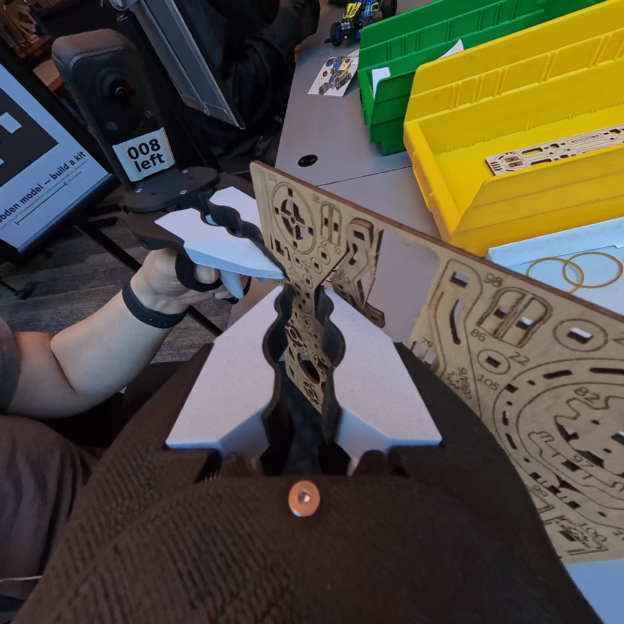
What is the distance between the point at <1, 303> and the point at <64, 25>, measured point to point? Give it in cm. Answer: approx. 214.9 cm
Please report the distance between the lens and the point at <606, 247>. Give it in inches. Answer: approx. 9.6 in
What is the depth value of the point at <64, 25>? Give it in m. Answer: approx. 0.641 m
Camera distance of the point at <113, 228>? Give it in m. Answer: approx. 2.005 m
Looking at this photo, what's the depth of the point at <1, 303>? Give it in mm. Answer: approx. 1904 mm
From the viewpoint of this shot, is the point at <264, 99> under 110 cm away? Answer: yes
